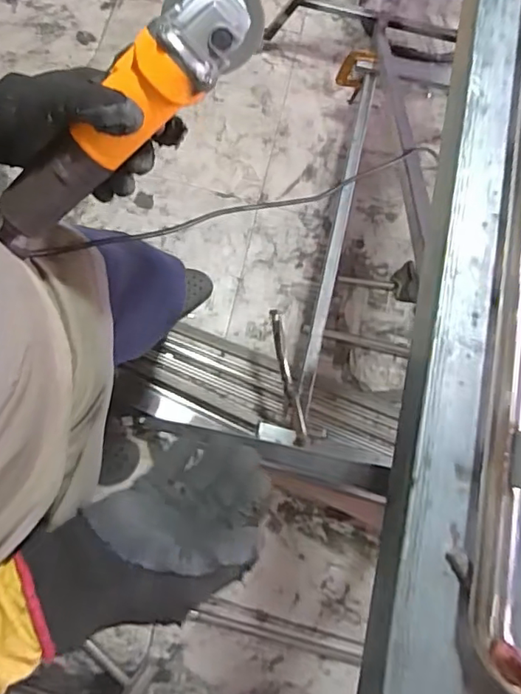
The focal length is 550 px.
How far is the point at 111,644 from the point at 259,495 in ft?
3.483

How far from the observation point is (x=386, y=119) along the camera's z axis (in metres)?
1.682

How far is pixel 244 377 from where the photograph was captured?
1458 mm

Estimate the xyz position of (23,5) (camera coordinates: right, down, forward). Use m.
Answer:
(-0.783, -1.145, 1.523)

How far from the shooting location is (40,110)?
14.49 inches

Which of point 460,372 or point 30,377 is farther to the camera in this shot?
point 460,372

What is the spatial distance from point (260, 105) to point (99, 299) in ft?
4.141

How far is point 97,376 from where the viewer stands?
53.7 cm

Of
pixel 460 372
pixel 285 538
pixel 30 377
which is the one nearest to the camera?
pixel 30 377

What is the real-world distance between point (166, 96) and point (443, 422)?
339mm

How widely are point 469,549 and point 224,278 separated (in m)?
1.107

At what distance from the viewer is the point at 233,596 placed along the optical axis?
4.687 ft

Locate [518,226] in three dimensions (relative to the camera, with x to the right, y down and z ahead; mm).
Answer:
(228, -124, 541)

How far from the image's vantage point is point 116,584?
390 millimetres

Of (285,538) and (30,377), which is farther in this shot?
(285,538)

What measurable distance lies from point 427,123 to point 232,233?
2.281 ft

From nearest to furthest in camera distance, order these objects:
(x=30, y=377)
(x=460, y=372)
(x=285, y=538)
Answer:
(x=30, y=377), (x=460, y=372), (x=285, y=538)

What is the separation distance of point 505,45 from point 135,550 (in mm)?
585

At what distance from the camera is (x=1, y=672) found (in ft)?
1.209

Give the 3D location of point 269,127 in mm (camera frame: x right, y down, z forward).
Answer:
(21, -682, 1585)

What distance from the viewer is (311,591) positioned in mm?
1435

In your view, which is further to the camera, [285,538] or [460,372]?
[285,538]

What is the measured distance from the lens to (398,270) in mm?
1585
